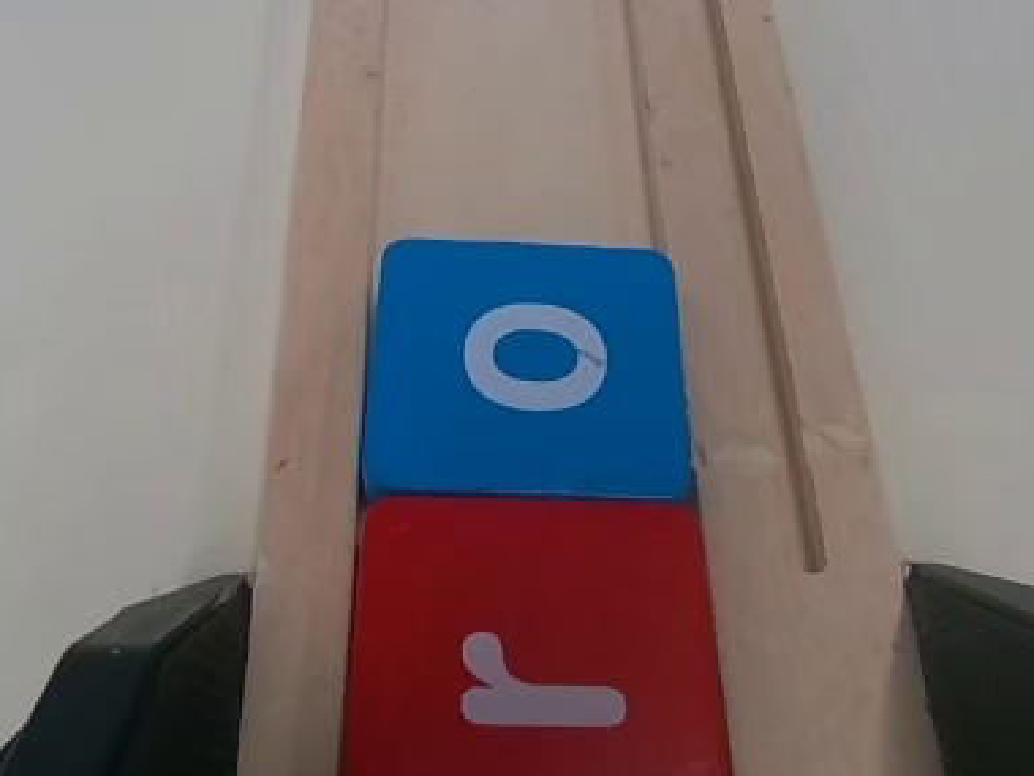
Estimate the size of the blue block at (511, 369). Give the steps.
True span ≈ 3.1 cm
Endpoints: (372, 368), (682, 371)
Span in pixels = √((682 − 372)² + (371 − 368)²) = 310 px
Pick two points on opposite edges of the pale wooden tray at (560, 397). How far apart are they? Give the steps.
True span ≈ 6.3 cm
Endpoints: (276, 397), (861, 397)
Span in pixels = 861 − 276 = 585 px
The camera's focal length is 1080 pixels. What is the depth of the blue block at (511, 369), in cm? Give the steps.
Depth = focal length × true span / span in pixels = 1080 × 3.1 / 310 = 10.8 cm
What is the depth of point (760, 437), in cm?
11.2
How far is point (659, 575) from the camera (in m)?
0.096
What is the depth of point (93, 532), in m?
0.115
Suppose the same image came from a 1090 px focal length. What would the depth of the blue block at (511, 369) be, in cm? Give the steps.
Depth = focal length × true span / span in pixels = 1090 × 3.1 / 310 = 10.9 cm
